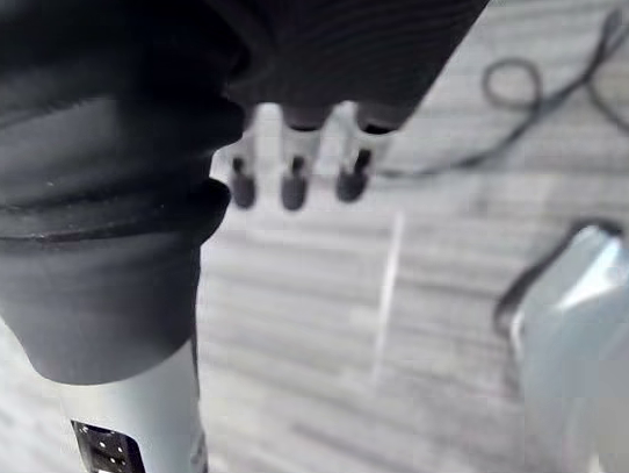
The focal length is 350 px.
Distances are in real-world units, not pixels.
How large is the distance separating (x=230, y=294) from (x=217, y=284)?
0.133ft

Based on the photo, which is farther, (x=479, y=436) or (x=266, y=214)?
(x=266, y=214)

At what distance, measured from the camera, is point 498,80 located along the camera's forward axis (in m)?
0.562

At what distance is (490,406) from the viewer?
0.535 m

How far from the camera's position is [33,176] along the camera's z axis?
0.042 meters

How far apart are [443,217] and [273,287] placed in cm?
34.2

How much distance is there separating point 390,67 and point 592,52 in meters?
0.612

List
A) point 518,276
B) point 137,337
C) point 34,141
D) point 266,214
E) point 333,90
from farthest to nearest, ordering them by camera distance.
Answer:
point 266,214
point 518,276
point 333,90
point 137,337
point 34,141

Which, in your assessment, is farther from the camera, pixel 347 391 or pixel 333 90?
pixel 347 391

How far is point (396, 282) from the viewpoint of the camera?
23.74 inches

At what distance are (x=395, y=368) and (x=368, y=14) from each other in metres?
0.606

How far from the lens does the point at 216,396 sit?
0.745 metres

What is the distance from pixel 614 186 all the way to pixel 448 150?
0.720 feet

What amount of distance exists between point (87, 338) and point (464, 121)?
0.622m

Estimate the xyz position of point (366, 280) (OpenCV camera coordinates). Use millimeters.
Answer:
(90, 78, 624)

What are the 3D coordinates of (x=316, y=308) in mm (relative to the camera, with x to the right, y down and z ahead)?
(2, 136, 660)

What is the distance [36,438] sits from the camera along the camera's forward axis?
1017 mm

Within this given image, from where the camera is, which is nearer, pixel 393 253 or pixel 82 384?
pixel 82 384

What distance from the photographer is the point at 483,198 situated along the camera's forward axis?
56.0cm

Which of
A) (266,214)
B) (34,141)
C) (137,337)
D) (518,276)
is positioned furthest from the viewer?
(266,214)

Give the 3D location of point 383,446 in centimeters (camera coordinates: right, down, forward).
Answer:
(11.6, 35.6, 59.5)

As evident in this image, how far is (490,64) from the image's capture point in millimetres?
568

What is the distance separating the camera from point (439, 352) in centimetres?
56.9
